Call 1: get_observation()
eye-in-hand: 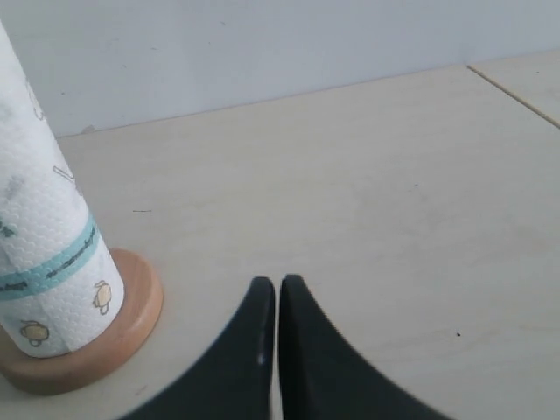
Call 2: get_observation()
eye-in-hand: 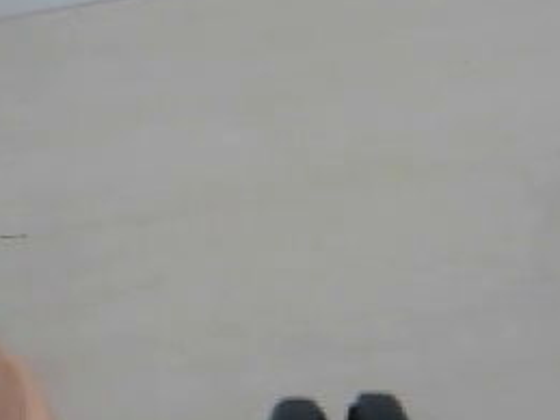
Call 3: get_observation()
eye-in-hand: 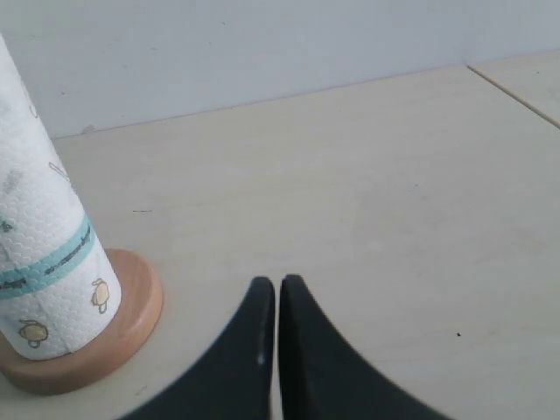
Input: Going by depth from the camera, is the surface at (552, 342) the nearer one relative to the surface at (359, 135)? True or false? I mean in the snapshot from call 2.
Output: true
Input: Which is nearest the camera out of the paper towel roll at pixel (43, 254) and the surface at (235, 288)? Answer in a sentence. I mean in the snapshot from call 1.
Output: The paper towel roll at pixel (43, 254) is in front.
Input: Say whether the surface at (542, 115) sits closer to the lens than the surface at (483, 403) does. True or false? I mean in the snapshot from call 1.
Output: false
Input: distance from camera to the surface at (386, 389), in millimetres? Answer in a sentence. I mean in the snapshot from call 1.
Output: Its depth is about 68 mm.
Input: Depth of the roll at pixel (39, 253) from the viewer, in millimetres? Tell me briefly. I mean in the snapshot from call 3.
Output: 254 mm, roughly.
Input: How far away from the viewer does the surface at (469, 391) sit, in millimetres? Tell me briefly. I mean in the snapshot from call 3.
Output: Estimated at 264 mm.
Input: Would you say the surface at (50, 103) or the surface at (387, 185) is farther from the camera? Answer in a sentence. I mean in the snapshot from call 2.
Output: That's the surface at (50, 103).
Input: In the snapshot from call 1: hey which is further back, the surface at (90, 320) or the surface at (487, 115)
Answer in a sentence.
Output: The farther one is the surface at (487, 115).
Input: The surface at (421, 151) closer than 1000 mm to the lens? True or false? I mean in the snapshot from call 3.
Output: true
